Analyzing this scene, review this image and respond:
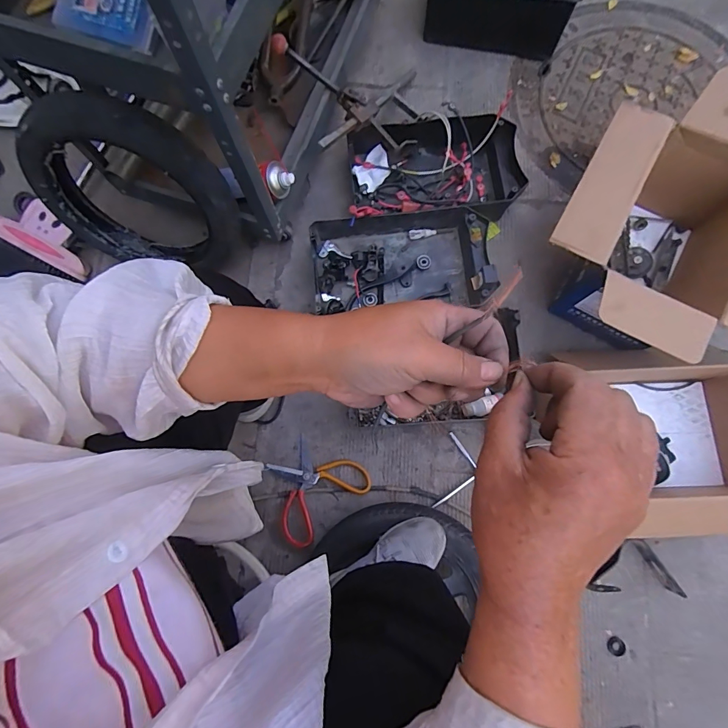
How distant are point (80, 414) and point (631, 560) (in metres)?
0.890

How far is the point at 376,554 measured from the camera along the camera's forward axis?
621 millimetres

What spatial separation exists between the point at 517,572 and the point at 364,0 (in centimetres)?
114.8

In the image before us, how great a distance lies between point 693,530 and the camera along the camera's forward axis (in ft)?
2.213

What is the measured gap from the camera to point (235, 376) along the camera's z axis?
0.262m

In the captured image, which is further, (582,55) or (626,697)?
(582,55)

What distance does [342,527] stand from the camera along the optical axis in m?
0.693

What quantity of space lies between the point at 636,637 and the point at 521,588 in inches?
30.34

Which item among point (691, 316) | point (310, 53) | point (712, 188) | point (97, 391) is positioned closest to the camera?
point (97, 391)

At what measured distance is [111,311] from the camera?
252 mm

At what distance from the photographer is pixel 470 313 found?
0.823ft

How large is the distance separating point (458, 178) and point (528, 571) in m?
0.872

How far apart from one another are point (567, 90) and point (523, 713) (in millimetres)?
1231

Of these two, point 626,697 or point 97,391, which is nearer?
point 97,391

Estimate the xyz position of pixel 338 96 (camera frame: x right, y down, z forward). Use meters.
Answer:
(-0.053, -0.553, 0.807)

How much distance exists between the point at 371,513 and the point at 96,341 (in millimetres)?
554

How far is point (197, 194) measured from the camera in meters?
0.613

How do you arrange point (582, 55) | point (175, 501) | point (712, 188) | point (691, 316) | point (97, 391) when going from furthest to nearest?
point (582, 55)
point (712, 188)
point (691, 316)
point (175, 501)
point (97, 391)

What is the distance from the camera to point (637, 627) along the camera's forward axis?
27.93 inches

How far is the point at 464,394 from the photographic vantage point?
25.0 centimetres

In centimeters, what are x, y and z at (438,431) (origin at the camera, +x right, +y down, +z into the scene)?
(14.8, 13.5, 77.6)

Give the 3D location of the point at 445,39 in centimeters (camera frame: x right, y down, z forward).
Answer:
(20.6, -81.9, 98.8)

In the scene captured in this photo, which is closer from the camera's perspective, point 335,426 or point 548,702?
point 548,702
